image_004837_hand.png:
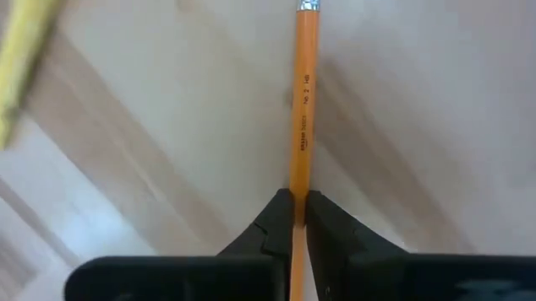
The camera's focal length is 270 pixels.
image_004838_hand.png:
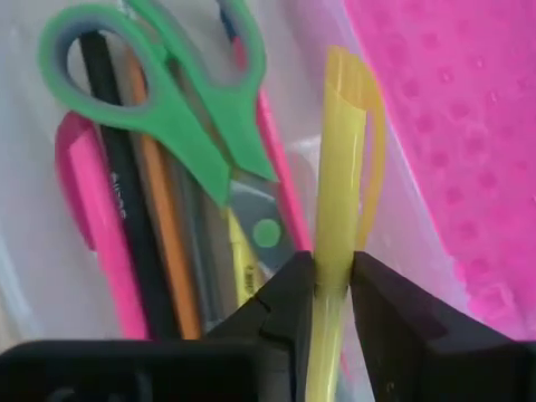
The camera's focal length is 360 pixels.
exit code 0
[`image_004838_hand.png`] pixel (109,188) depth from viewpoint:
14 centimetres
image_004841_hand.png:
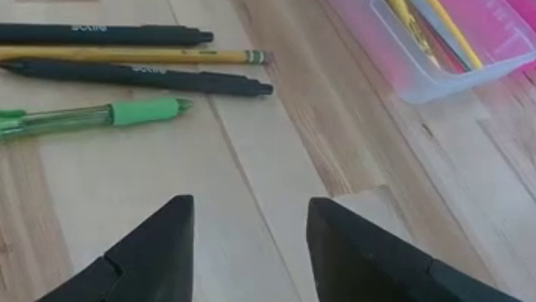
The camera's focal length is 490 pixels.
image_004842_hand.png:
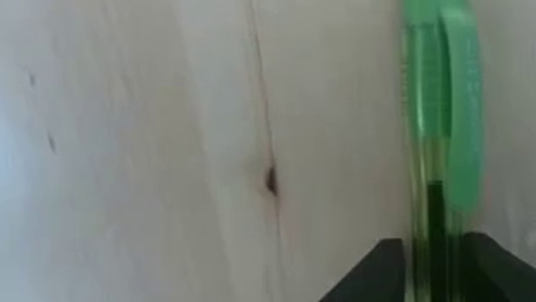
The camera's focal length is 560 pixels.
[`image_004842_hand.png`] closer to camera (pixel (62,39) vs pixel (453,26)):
Pixel (453,26)
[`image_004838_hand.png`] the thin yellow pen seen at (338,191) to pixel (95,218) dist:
9 centimetres
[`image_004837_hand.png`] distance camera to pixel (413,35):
9 centimetres
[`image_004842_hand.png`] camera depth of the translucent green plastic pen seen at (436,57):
9 centimetres
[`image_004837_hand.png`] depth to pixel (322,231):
7 centimetres
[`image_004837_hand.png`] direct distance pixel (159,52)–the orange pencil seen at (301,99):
6 centimetres
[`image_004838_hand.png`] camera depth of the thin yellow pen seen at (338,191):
9 centimetres
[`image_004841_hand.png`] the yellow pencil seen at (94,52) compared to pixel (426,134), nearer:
The yellow pencil seen at (94,52)
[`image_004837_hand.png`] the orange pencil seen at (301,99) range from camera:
10 centimetres
